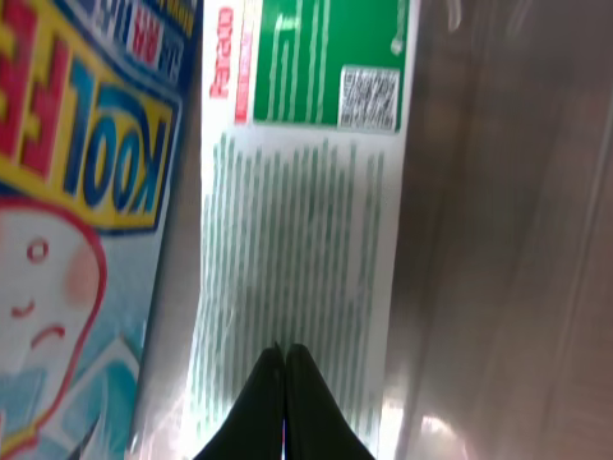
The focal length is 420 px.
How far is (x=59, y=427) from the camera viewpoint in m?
0.096

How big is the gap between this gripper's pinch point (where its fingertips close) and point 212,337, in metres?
0.042

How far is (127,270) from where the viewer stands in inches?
4.42

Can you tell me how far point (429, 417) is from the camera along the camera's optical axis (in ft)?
0.425

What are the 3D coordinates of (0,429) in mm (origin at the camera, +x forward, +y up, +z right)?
(77, -39, -60)

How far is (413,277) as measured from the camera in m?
0.128

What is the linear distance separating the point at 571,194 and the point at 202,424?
0.434ft

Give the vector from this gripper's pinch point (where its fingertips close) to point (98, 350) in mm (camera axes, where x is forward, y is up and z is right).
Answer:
(11, 3, -49)

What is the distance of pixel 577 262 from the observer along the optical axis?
0.124m

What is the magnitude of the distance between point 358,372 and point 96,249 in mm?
82

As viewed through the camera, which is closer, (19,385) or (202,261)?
(19,385)

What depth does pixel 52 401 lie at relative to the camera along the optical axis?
92 mm

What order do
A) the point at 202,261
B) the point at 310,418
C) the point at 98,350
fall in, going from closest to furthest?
the point at 310,418, the point at 98,350, the point at 202,261

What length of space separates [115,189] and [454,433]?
121mm

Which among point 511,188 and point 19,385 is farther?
point 511,188

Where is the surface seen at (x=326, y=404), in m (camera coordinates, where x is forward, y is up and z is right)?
(0.067, -0.028, 0.003)

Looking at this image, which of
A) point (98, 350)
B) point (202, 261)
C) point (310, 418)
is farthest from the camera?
point (202, 261)

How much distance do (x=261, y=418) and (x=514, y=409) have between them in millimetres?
98

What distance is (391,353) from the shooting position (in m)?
0.129

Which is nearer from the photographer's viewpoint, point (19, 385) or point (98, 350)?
point (19, 385)

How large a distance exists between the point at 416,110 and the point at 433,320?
0.063 meters

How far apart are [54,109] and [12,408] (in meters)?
0.060

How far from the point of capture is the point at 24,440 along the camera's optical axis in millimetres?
84

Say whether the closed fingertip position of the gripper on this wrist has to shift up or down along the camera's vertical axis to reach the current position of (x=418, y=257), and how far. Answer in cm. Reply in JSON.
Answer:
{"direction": "up", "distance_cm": 2.6}

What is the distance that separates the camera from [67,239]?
8.6 cm

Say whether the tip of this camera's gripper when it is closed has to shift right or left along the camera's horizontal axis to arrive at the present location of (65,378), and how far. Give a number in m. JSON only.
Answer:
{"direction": "left", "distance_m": 0.052}

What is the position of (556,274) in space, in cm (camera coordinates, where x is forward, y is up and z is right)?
(12.4, -1.3, 7.3)
